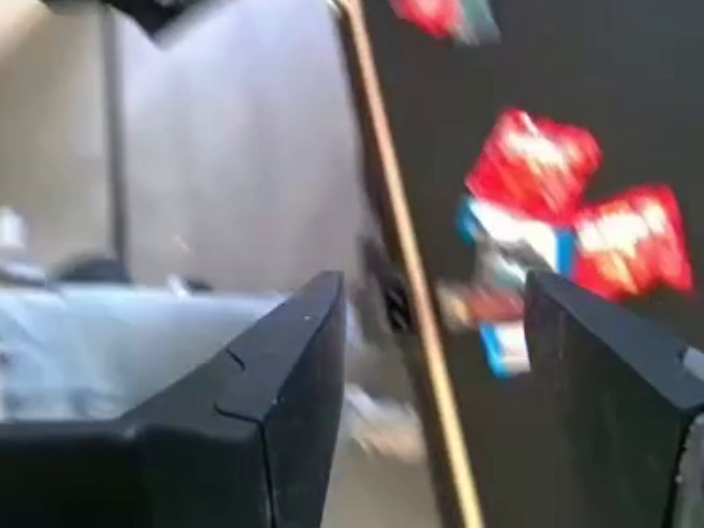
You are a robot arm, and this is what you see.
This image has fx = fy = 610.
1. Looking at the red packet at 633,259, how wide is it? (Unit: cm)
6.6 cm.
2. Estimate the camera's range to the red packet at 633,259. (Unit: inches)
15.9 in.
